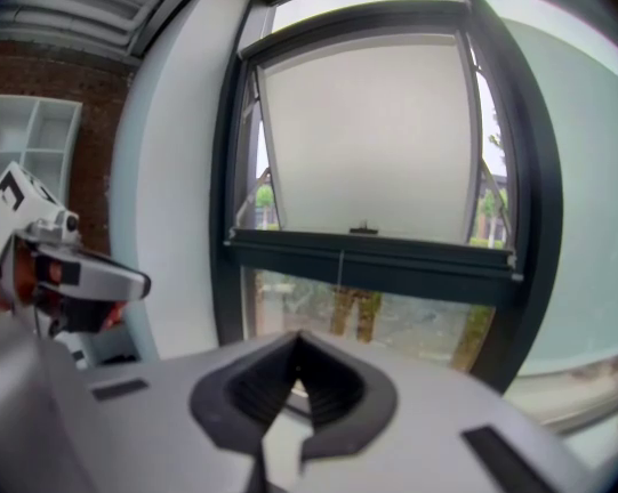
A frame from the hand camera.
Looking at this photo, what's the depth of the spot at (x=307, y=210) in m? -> 0.776 m
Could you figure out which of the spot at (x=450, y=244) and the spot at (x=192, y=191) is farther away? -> the spot at (x=192, y=191)
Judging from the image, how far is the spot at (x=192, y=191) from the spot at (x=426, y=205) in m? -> 0.816 m
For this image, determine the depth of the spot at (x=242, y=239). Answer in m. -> 0.534 m
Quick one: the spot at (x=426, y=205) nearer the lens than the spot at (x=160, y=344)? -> no
